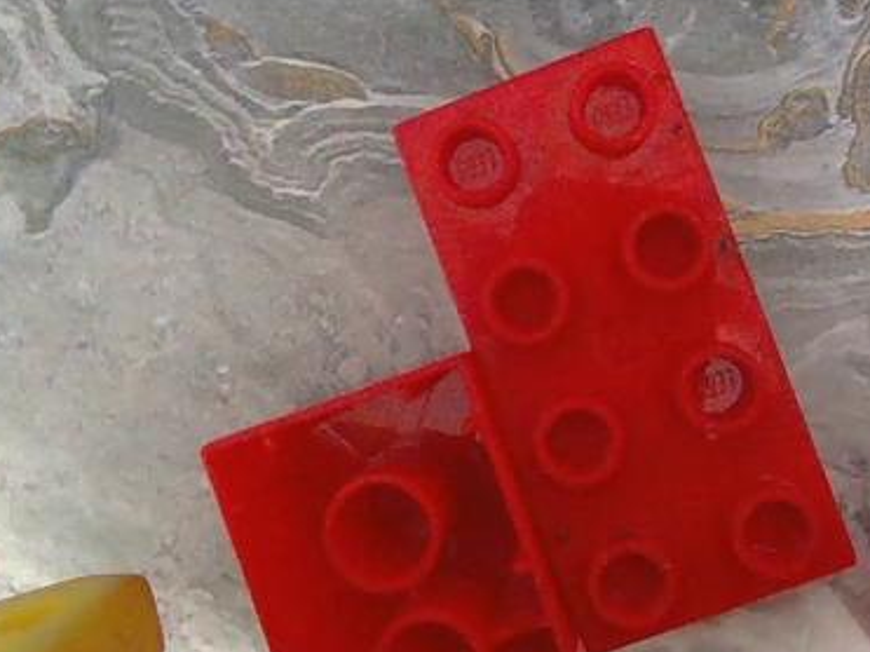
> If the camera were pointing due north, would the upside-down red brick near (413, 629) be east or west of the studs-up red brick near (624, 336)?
west
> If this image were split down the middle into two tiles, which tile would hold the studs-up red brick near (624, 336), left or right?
right
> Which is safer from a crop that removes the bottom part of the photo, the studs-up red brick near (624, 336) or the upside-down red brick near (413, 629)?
the studs-up red brick
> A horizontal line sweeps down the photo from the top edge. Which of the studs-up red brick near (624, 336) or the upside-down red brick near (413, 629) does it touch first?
the studs-up red brick
